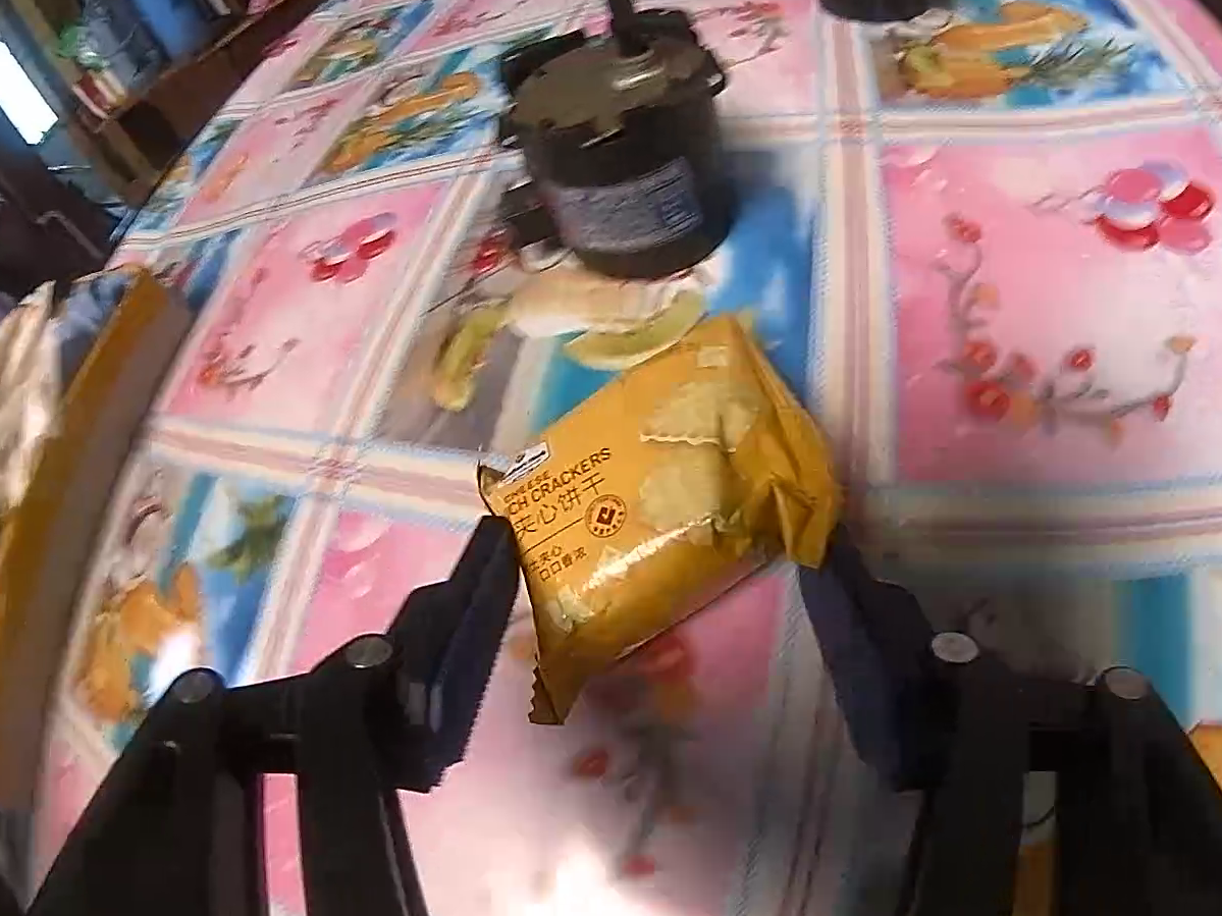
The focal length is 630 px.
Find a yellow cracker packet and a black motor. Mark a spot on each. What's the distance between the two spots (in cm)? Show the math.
Yellow cracker packet: pixel (670, 481), depth ≈ 11.0 cm
Black motor: pixel (629, 175), depth ≈ 15.5 cm
Gap across the image ≈ 6.9 cm
Depth gap = 15.5 - 11.0 = 4.5 cm
Straight-line distance = √(gap across the image² + depth gap²) = √(6.9² + 4.5²) = 8.2 cm
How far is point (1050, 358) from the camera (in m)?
0.137
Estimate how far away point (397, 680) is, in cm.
7.1
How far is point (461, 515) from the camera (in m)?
0.157
